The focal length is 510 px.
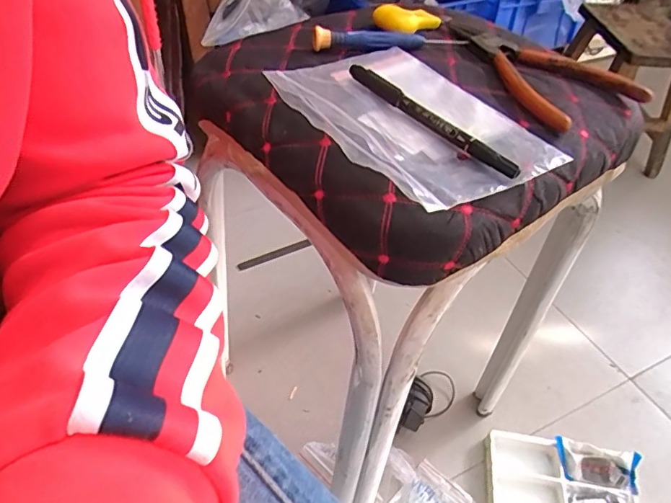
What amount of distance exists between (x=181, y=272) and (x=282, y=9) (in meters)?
0.80

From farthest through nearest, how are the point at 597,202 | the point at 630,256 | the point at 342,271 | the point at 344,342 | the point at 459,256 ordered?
1. the point at 630,256
2. the point at 344,342
3. the point at 597,202
4. the point at 342,271
5. the point at 459,256

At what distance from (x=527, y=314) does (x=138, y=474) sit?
510 millimetres

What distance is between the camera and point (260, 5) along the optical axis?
0.86 metres

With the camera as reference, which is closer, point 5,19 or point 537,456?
point 5,19

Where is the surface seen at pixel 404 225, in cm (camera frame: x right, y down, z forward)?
(3.7, -1.4, 27.3)

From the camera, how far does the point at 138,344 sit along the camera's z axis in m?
0.17

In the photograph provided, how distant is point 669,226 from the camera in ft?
3.53

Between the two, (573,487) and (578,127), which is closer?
(578,127)

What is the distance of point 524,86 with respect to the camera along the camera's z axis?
1.130ft

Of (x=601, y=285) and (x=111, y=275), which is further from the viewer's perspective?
(x=601, y=285)

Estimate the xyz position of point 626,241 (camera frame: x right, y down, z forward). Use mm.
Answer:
(557, -19, 967)

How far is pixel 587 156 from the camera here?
0.33 meters

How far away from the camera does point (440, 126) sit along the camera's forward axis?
303 mm

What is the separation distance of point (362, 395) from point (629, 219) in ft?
2.98

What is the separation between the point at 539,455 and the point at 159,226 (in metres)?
0.61

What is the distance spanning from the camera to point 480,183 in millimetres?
278

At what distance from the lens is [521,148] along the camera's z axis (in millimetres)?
309

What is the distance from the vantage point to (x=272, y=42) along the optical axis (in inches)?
15.83

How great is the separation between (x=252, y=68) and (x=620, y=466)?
0.64 metres

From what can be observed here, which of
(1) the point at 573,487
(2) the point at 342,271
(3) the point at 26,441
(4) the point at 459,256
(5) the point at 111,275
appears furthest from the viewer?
(1) the point at 573,487

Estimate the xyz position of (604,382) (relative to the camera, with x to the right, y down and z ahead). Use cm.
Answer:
(40.2, 19.5, 75.4)

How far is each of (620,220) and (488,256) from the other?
88.2cm
